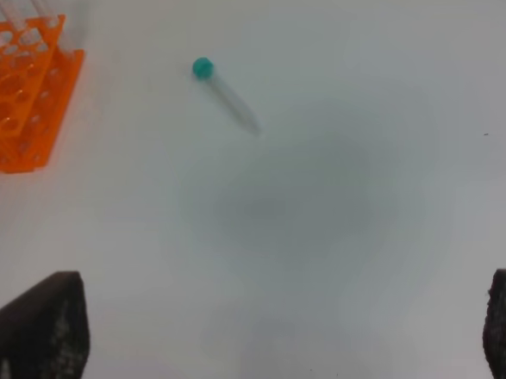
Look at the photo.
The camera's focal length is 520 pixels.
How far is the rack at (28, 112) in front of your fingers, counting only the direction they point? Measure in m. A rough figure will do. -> ~0.37m
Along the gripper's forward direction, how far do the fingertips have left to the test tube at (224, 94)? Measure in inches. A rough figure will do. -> ~17in
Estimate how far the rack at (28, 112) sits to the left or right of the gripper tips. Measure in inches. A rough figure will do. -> left by 8in
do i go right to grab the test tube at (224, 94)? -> nope
